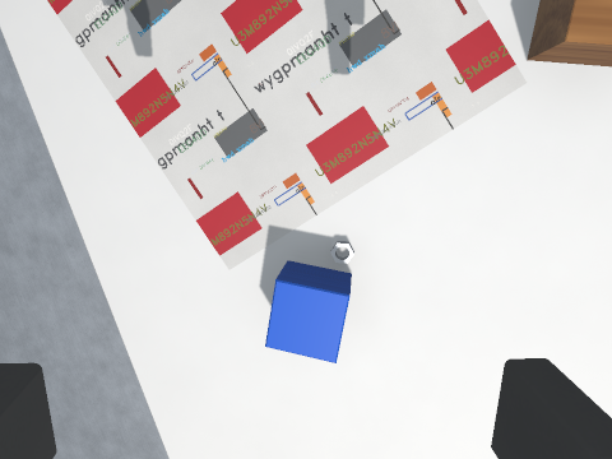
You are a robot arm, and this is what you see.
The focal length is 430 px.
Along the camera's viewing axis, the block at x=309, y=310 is 0.244 metres out.
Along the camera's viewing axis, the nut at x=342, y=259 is 0.275 metres out.
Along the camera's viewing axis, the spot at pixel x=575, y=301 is 0.268 metres out.
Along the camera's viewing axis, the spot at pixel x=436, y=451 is 0.298 metres out.
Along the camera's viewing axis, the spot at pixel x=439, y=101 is 0.254 metres out.
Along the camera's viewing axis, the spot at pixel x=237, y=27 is 0.259 metres out.
